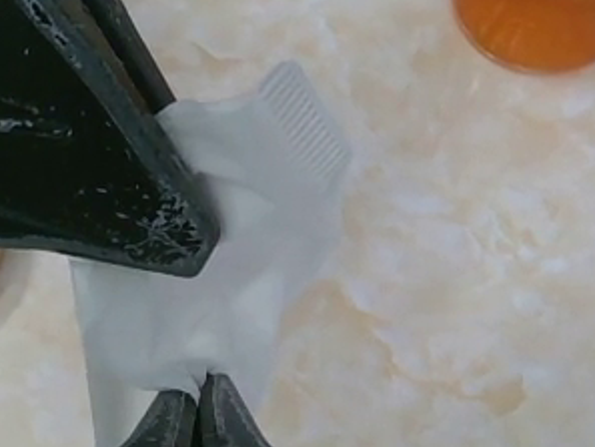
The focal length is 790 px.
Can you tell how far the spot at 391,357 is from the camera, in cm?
About 35.9 centimeters.
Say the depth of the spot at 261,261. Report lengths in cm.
About 14.9 centimeters.
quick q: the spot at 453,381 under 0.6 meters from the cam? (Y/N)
Y.
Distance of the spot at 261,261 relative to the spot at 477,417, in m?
About 0.233 meters.
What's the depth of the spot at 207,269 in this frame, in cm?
About 14.5 centimeters.
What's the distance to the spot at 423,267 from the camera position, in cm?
About 37.3 centimeters.
